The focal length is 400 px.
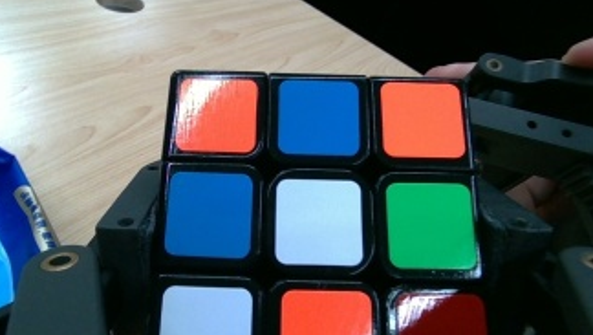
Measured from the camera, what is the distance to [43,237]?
0.17 m

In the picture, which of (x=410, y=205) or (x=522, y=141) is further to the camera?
(x=522, y=141)

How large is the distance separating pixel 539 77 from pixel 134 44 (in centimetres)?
33.7

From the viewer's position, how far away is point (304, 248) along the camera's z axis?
78 mm

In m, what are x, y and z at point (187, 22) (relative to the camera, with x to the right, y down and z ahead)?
(-0.119, -0.157, 0.426)

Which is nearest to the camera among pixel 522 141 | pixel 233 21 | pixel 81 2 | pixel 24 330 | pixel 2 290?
pixel 24 330

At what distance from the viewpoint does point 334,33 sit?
1.704 feet

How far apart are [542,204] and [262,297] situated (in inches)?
5.38

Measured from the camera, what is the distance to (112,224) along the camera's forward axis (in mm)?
70

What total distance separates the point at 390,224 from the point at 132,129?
254mm

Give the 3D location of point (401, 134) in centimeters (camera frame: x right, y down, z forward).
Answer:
(2.1, -0.7, 8.5)

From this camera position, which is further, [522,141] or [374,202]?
[522,141]

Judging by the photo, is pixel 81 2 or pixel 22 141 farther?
pixel 81 2

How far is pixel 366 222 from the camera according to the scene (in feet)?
0.26

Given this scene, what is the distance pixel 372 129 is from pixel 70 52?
0.33 m

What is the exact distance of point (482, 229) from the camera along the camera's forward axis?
0.08 metres

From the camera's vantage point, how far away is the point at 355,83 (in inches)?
3.46

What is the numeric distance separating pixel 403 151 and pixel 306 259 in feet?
0.10

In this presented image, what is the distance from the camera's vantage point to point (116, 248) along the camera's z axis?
0.229 feet

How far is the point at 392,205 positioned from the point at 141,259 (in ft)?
0.16

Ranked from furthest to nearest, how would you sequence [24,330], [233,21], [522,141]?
1. [233,21]
2. [522,141]
3. [24,330]

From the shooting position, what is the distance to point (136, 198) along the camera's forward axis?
81 millimetres

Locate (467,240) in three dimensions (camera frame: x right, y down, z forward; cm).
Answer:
(3.3, 1.4, 8.0)
